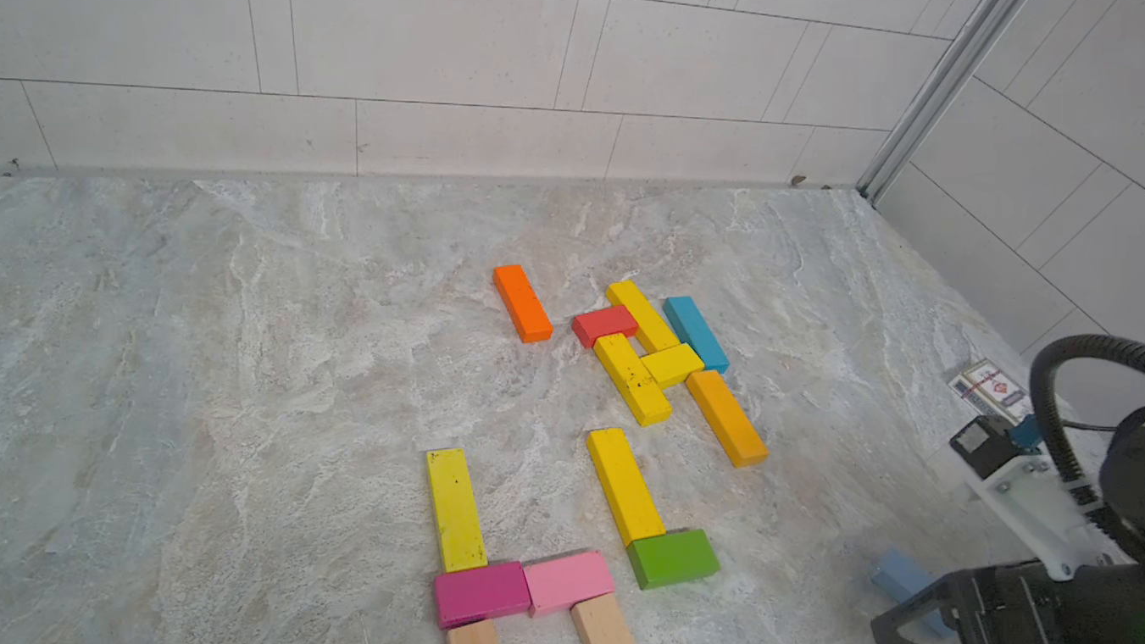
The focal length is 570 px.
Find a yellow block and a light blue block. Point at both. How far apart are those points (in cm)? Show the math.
Yellow block: pixel (632, 507), depth ≈ 41.8 cm
Light blue block: pixel (683, 313), depth ≈ 56.0 cm
Offset in the image plane ≈ 16.5 cm
Depth offset = 56.0 - 41.8 = 14.2 cm
Straight-line distance = √(offset in the image plane² + depth offset²) = √(16.5² + 14.2²) = 21.8 cm
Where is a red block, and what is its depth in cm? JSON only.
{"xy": [598, 324], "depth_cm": 52.7}
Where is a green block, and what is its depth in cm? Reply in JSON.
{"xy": [672, 557], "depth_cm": 39.7}
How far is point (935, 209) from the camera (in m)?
0.78
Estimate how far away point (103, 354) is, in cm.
42.8
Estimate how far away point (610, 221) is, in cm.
65.3
